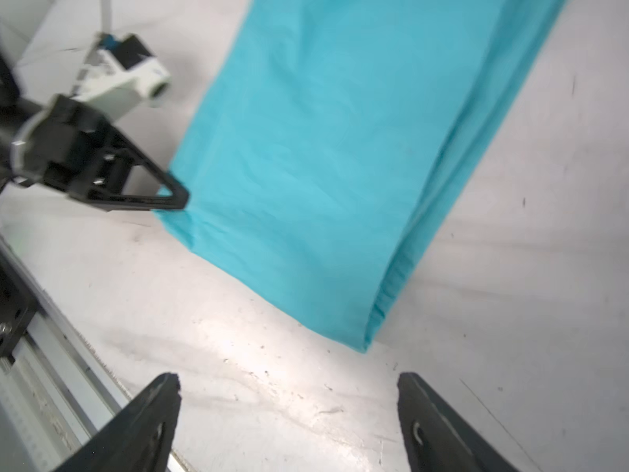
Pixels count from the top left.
- Need depth of point (434,216) from the camera. (Unit: cm) Just the number.
= 19.8
- Checking: how far is point (258,50) from my camera right now? (Unit: cm) Just the number.
= 23.2
- Where along the depth axis is point (114,310), counting from the camera? (Unit: cm) Just the number.
= 24.5
- Point (114,455) is less than 2.7 cm from camera, true?
= no
- Does the gap between the lens and point (114,232) exceed 39 cm?
= no
- What depth does the camera see point (314,408) at? (Unit: cm) Just the number.
= 18.8
- Please report the distance between the lens and point (572,44). (Unit: cm) Just the number.
= 21.1
- how far is it point (572,44) to point (434,216)
(Unit: cm) Just the number.
= 15.7
